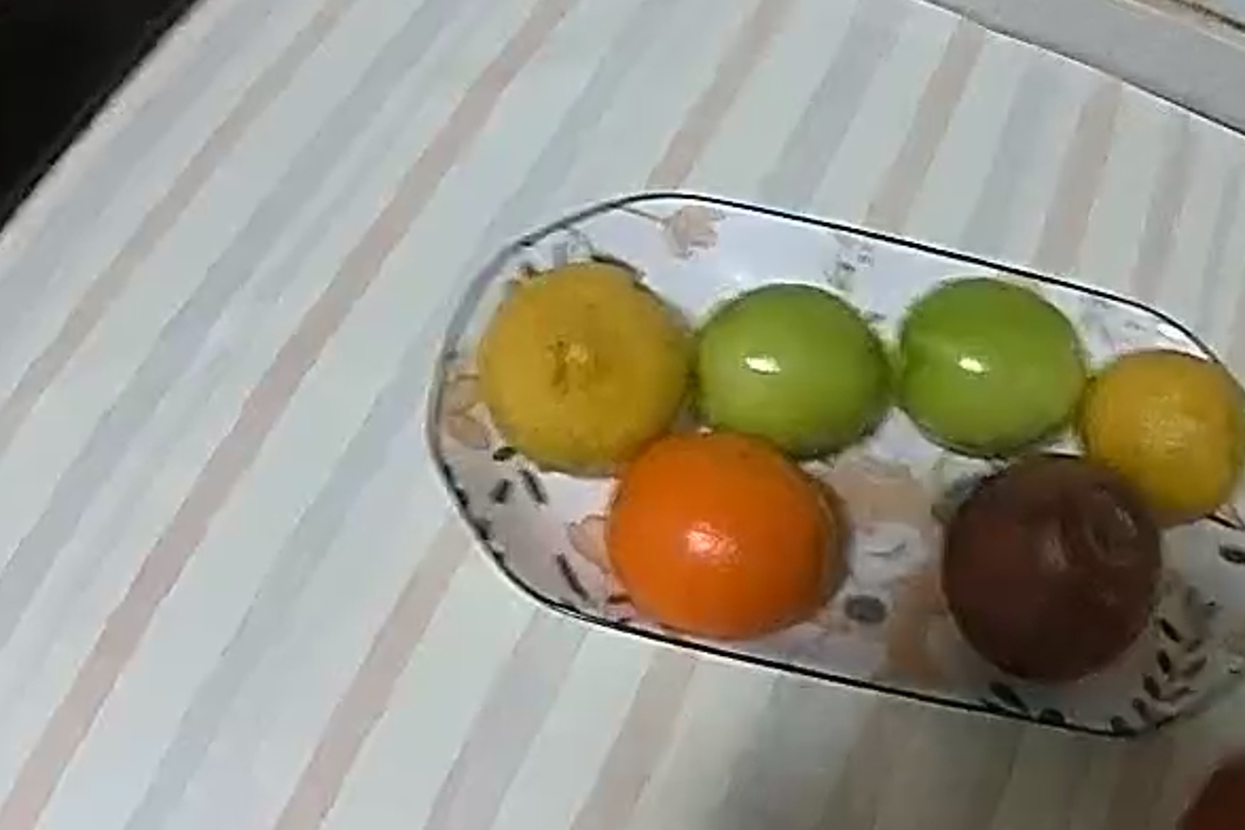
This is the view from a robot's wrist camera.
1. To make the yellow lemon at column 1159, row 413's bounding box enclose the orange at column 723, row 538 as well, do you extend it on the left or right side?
Left
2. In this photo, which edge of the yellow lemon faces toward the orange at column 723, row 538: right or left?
Left
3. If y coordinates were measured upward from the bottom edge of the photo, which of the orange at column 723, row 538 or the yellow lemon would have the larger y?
The yellow lemon
